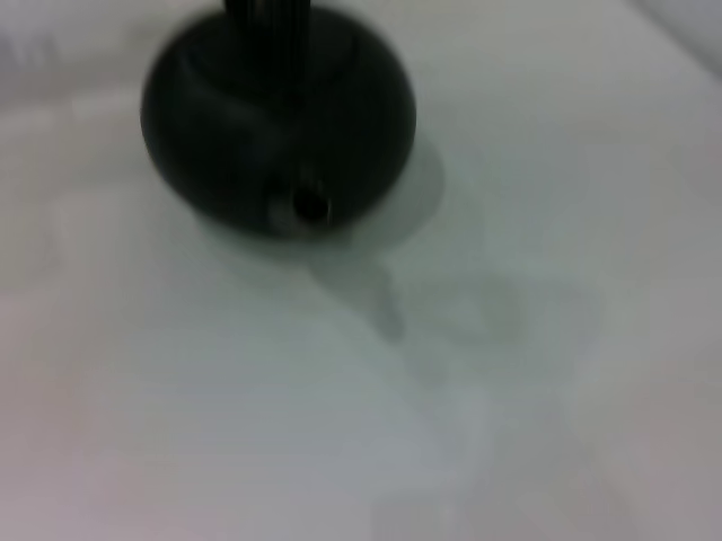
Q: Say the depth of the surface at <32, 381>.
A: 27.4cm
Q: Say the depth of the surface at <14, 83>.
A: 38.0cm
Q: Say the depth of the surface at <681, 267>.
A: 31.2cm
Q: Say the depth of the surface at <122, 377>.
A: 27.5cm
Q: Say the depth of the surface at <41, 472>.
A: 25.2cm
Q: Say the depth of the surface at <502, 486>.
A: 25.1cm
